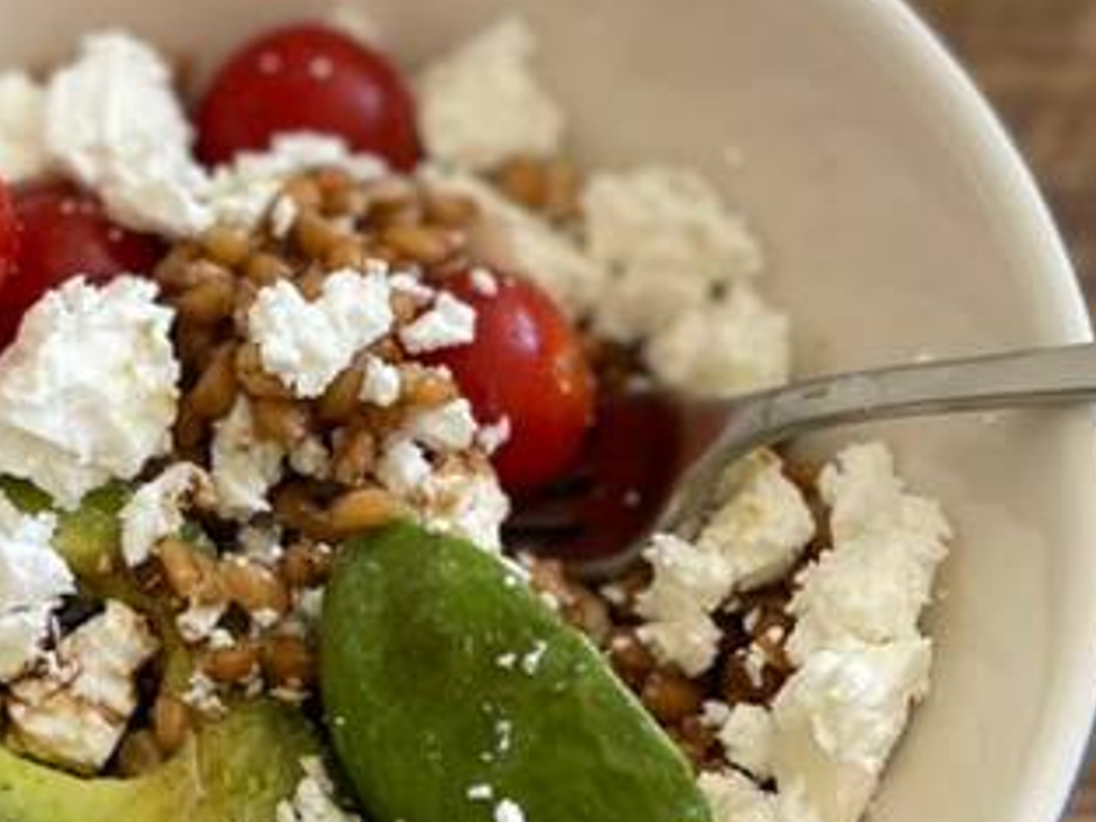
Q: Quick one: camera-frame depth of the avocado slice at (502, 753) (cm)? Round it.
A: 39 cm
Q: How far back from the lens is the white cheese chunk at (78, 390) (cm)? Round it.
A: 40 cm
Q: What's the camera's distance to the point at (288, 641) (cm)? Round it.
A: 40 cm
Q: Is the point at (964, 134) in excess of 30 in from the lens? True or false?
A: false
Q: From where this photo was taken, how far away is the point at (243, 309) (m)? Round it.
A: 0.41 m
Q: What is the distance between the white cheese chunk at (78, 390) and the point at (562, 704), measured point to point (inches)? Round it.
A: 2 in
